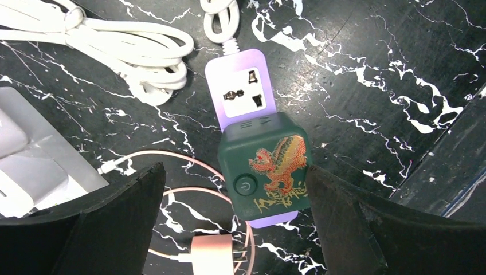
Question: Scanning the photo from top to bottom, which of the dark green cube adapter seen at (266, 171) or the purple power strip seen at (240, 97) would you reach first?
Answer: the purple power strip

Question: Going straight to the purple power strip seen at (240, 97) from the white block seen at (23, 171), does the wrist move toward the image's right or left side?
Answer: right

Question: In the camera image, which one lacks the other on its right side: the dark green cube adapter seen at (266, 171) or the white block seen at (23, 171)?
Answer: the dark green cube adapter

Question: If you pan a magnifier upward starting at the photo's bottom edge, which of the purple power strip seen at (240, 97) or the white block seen at (23, 171) does it pass over first?
Answer: the white block

